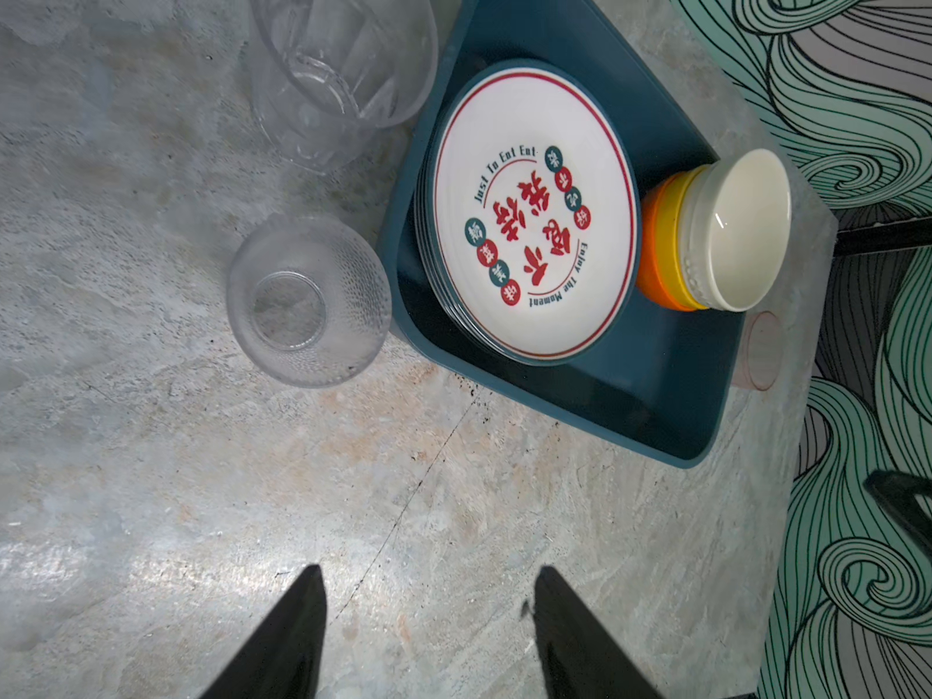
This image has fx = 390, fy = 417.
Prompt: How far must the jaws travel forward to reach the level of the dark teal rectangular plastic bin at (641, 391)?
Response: approximately 0.288m

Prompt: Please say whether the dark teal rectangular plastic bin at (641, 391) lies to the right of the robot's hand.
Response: yes

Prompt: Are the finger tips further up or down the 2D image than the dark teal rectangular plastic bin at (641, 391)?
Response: down

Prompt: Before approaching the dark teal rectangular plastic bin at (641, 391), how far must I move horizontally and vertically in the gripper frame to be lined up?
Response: 0.226m right, 0.124m down

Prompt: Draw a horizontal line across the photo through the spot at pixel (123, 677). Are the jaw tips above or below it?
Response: above

